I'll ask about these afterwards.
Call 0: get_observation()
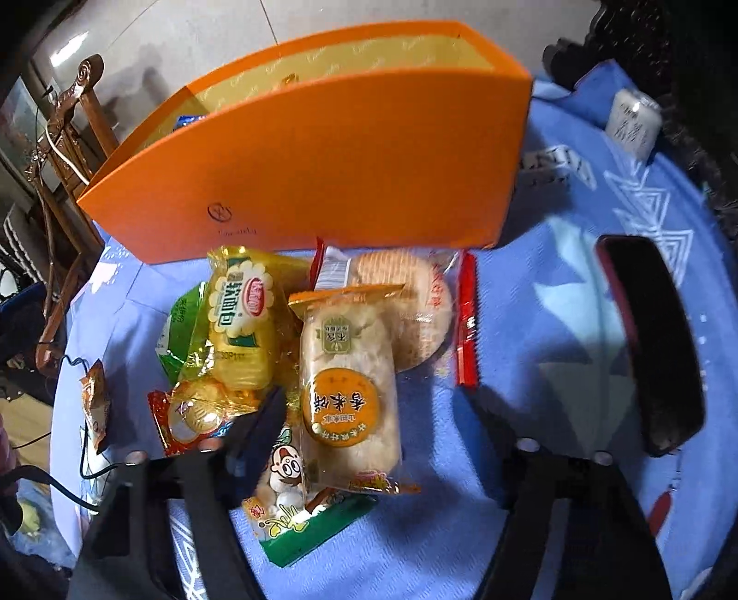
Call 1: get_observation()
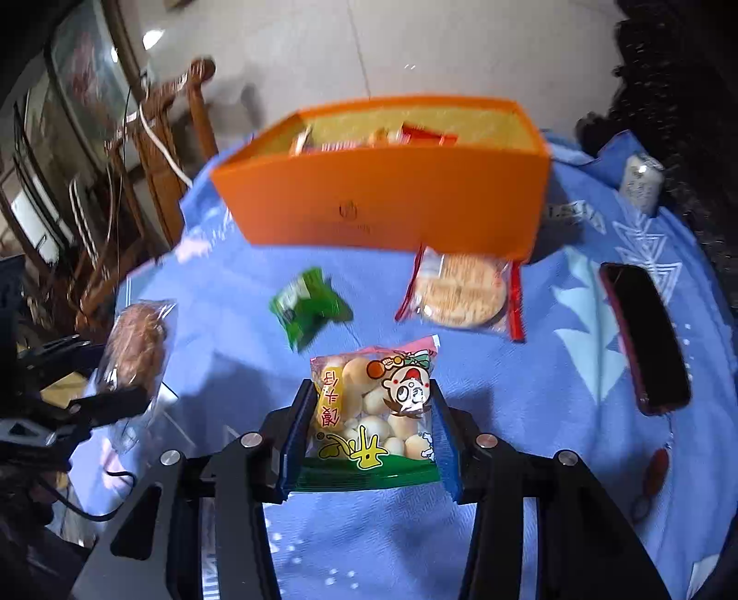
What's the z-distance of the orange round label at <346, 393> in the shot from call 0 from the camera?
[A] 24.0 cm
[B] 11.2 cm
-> B
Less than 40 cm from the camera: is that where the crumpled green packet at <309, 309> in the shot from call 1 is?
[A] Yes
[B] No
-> A
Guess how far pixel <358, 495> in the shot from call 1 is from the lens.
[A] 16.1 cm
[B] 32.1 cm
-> A
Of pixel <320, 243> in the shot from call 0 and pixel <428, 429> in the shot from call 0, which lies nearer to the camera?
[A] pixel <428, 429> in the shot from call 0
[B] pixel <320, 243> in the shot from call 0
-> A
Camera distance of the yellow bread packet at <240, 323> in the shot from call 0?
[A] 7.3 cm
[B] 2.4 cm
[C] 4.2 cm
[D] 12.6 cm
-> D
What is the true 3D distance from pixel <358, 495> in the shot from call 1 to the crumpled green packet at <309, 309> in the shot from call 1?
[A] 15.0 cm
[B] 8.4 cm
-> A
